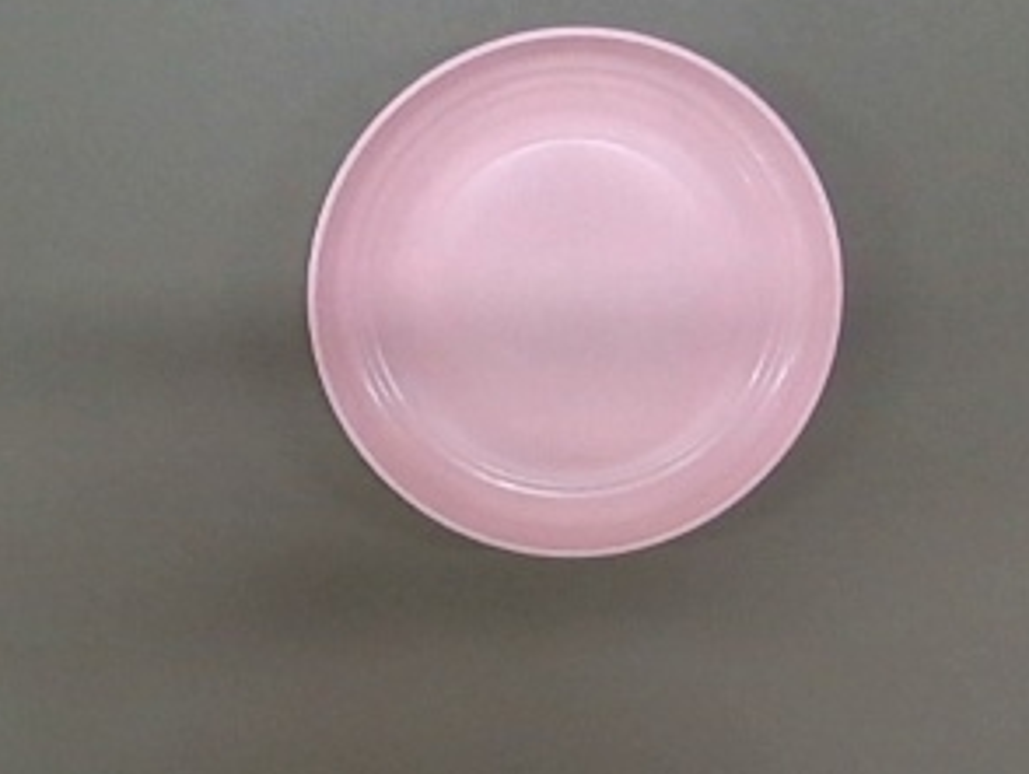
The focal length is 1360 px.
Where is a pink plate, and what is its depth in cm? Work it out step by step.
Pixel: (575, 285)
Edges: (389, 479), (762, 105)
Span in the image = √((762 − 389)² + (479 − 105)²) = 528 px
True span ≈ 19.6 cm
Distance = focal length × true span / span in the image = 1360 × 19.6 / 528 = 50.5 cm
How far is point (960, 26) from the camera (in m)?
0.499
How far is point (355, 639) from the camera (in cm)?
56.7
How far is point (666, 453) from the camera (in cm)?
53.9
